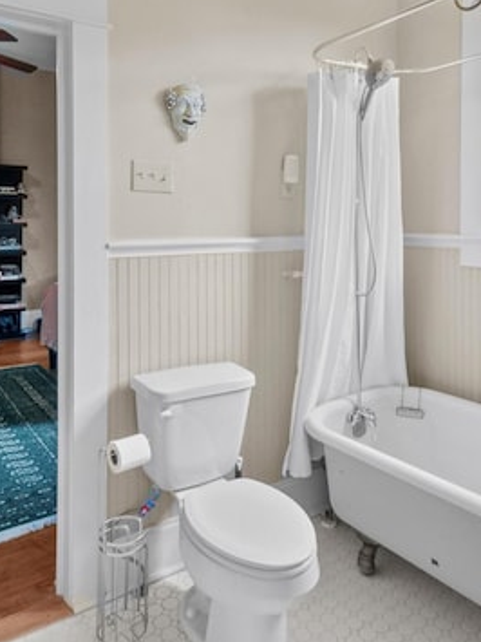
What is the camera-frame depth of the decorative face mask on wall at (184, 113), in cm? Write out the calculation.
Edges: (184, 84), (184, 141)
Real size parallel to the image plane: about 20.4 cm
Apparent size = 141 - 84 = 57 px
Focal length: about 570 px
Depth = focal length * real size / apparent size = 570 * 20.4 / 57 = 204.0 cm
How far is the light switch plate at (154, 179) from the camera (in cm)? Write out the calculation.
Edges: (130, 176), (173, 176)
Real size parallel to the image plane: about 15.1 cm
Apparent size = 173 - 130 = 43 px
Depth = focal length * real size / apparent size = 570 * 15.1 / 43 = 200.2 cm
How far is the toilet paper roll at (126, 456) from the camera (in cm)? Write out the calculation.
Edges: (106, 460), (151, 447)
Real size parallel to the image plane: about 14.6 cm
Apparent size = sqrt((151 - 106)^2 + (460 - 447)^2) = 47 px
Depth = focal length * real size / apparent size = 570 * 14.6 / 47 = 177.1 cm
